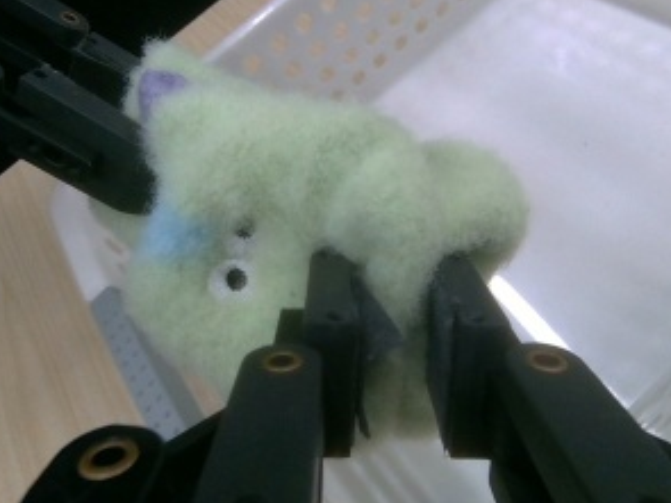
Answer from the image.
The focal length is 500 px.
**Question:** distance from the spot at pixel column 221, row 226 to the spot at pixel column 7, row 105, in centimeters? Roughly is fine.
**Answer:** 6

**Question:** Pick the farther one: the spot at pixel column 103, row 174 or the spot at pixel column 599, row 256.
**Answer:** spot at pixel column 599, row 256

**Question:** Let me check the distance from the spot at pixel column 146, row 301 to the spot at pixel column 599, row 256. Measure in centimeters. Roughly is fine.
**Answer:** 18

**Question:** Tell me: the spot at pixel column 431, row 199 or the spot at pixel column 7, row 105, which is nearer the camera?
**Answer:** spot at pixel column 431, row 199

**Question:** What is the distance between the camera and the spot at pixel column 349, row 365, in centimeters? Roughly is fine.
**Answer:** 7

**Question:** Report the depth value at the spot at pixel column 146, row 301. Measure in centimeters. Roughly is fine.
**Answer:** 10

